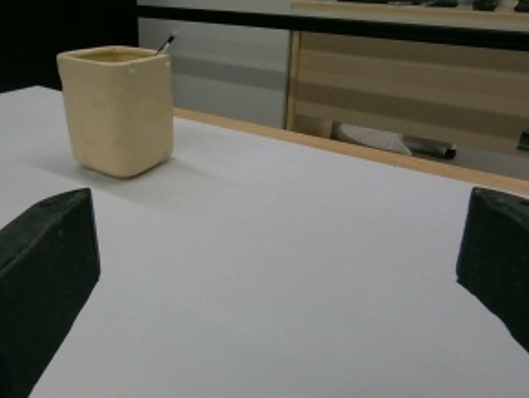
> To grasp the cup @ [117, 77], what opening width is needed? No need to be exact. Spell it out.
ten centimetres
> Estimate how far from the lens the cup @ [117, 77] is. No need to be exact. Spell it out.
thirty-three centimetres
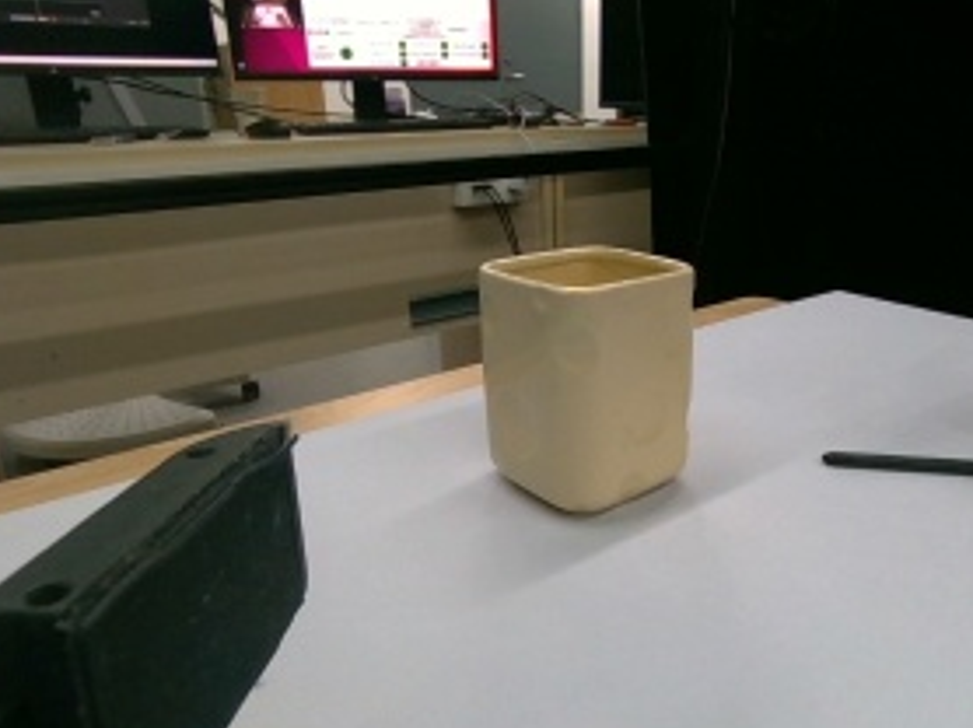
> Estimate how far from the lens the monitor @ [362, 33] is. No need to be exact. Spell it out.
one hundred seventy-one centimetres
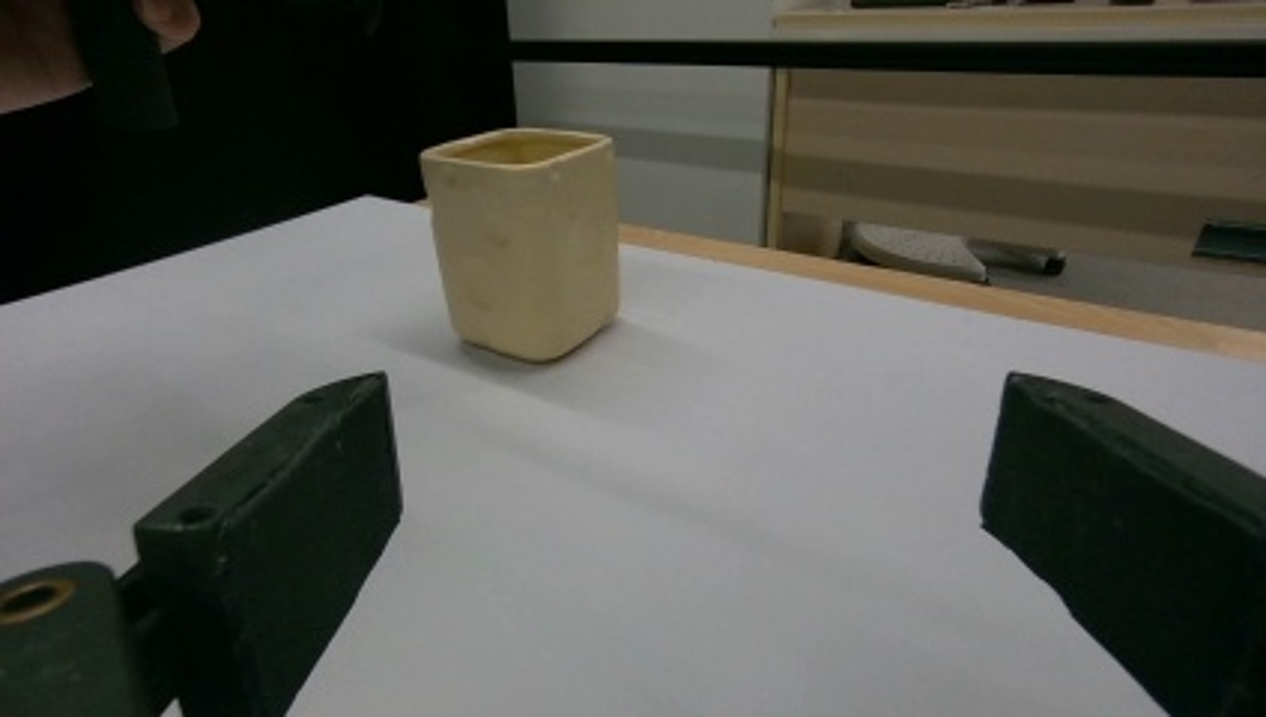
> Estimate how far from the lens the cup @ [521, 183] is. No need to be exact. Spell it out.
thirty centimetres
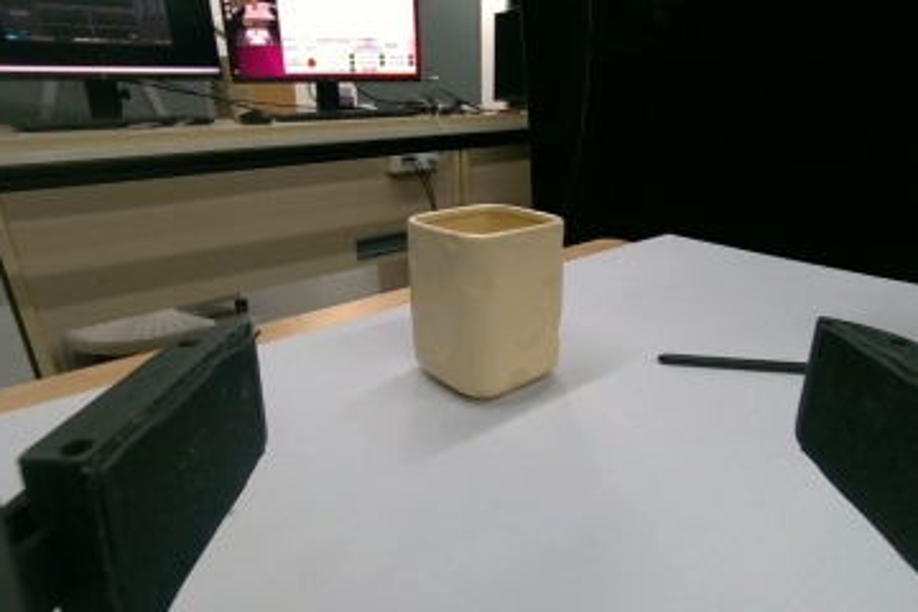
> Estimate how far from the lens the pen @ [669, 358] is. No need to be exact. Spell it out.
forty centimetres
